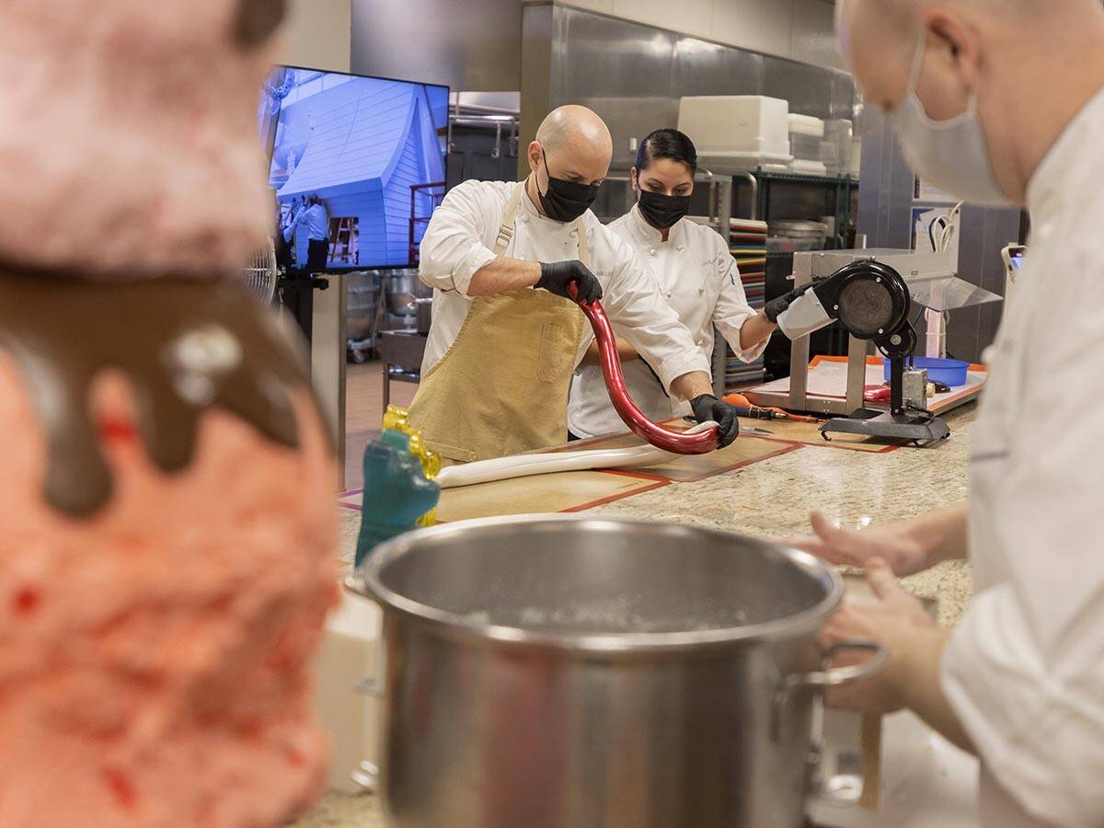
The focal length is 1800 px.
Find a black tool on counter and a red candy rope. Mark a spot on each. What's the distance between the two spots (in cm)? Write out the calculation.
Black tool on counter: at (889, 333), depth ≈ 391.6 cm
Red candy rope: at (625, 398), depth ≈ 358.4 cm
Offset in the image plane ≈ 60.6 cm
Depth offset = 391.6 - 358.4 = 33.2 cm
Distance = sqrt(offset in the image plane^2 + depth offset^2) = sqrt(60.6^2 + 33.2^2) = 69.1 cm
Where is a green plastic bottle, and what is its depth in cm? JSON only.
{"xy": [396, 485], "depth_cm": 252.8}
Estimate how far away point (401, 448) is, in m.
2.543
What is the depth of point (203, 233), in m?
1.892
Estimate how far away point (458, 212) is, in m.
4.036
